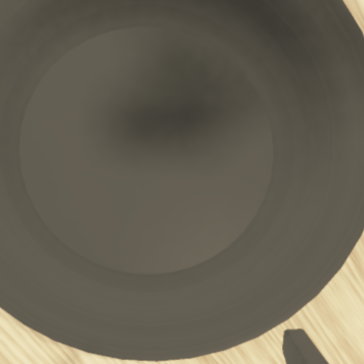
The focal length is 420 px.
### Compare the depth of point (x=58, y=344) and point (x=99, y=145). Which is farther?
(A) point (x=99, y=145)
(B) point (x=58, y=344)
B

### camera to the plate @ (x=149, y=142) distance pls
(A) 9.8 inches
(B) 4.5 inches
A

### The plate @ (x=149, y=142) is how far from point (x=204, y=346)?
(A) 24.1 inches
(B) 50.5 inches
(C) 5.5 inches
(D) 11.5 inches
C

